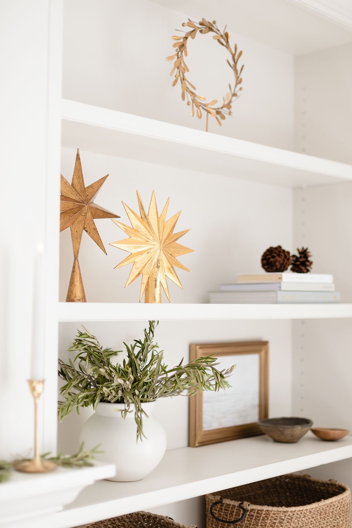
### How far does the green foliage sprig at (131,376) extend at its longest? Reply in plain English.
0.35 metres end to end.

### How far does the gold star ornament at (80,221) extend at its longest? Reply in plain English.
0.30 metres end to end.

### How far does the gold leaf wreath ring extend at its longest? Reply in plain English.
0.25 metres end to end.

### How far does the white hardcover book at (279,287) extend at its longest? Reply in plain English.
0.26 metres end to end.

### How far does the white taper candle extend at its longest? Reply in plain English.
0.22 metres end to end.

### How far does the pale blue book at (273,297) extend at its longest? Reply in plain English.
0.30 metres end to end.

